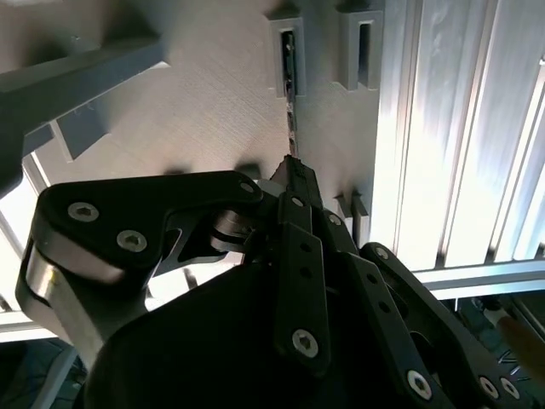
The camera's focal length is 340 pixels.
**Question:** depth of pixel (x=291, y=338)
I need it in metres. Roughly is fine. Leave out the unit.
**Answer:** 0.07

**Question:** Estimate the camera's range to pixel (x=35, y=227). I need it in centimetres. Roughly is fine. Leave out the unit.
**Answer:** 8

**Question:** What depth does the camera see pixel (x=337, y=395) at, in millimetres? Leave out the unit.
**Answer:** 65

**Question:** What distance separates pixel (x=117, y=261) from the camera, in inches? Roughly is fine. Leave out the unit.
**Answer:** 3

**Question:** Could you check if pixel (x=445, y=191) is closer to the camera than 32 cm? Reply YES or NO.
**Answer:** YES.

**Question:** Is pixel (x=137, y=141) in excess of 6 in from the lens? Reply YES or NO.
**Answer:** YES.

